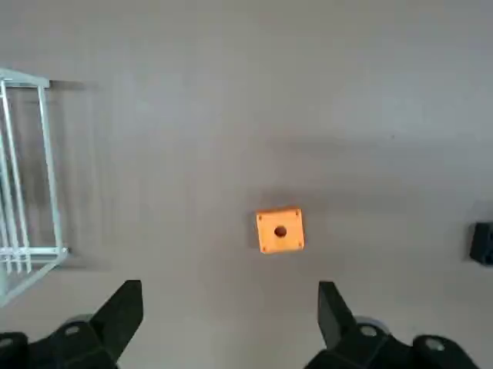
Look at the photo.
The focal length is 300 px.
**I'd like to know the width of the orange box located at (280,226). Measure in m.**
0.075

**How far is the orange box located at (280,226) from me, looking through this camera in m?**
0.520

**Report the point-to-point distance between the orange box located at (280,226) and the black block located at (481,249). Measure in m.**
0.379

